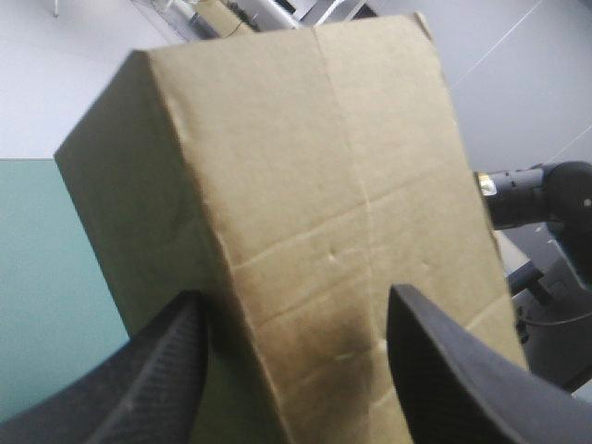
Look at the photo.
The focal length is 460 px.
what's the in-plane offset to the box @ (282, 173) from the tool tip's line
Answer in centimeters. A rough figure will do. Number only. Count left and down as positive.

[0, -4]

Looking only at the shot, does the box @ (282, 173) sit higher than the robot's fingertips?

yes

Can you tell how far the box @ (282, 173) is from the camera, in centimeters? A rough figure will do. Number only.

12

